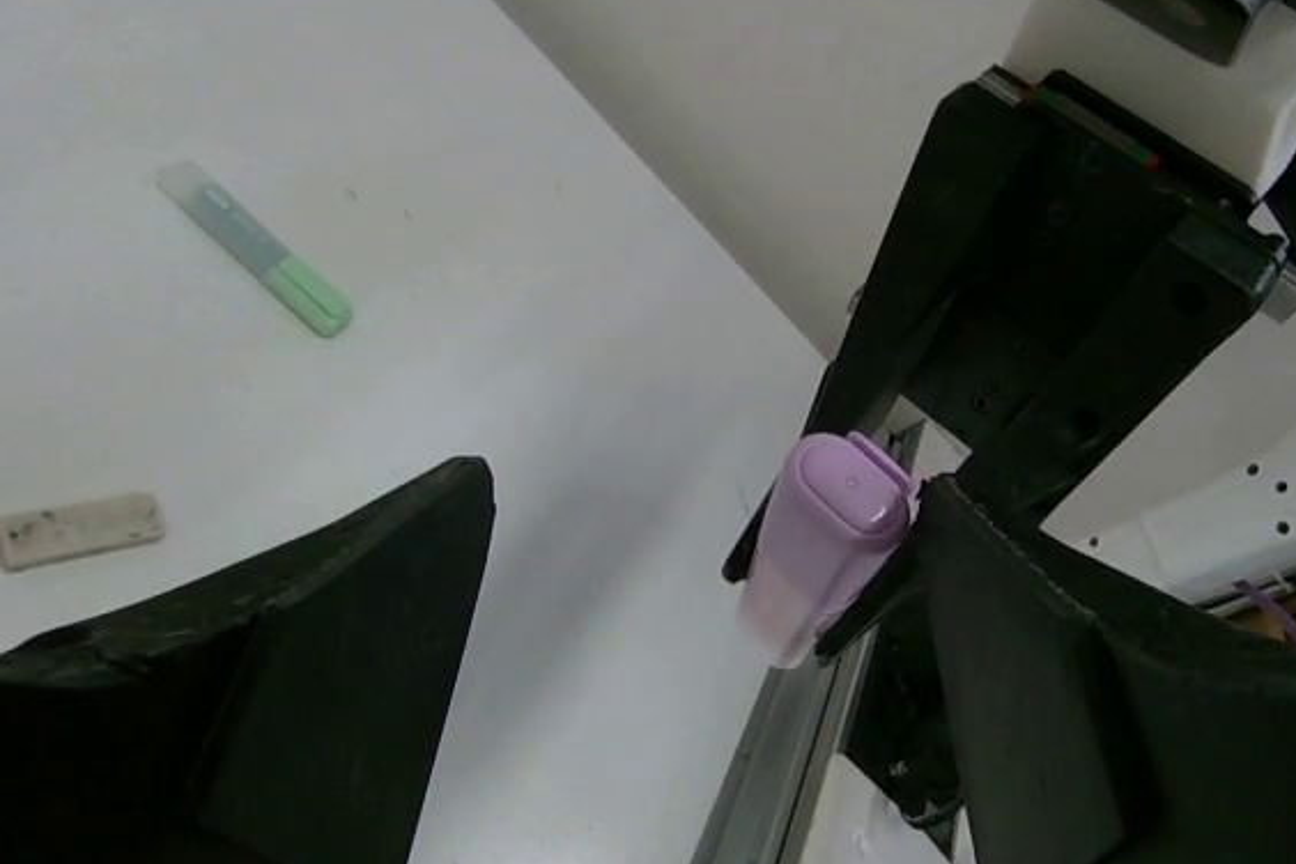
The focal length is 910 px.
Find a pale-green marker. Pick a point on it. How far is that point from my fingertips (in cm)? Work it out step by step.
Where the fingertips would meet: at (698, 484), depth ≈ 14.9 cm
Pale-green marker: at (258, 251), depth ≈ 47.4 cm
Forward = object depth − fingertip depth = 47.4 − 14.9 = 32.5 cm
Right of the fingertips ≈ -24.6 cm
Down from the fingertips ≈ -8.6 cm
Straight-line distance = √(forward² + right² + down²) = √(32.5² + (-24.6)² + (-8.6)²) = 41.7 cm
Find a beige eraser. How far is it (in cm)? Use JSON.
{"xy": [81, 531], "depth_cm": 35.5}
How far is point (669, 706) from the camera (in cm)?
51.9
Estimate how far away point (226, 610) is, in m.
0.083
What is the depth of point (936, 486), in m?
0.134
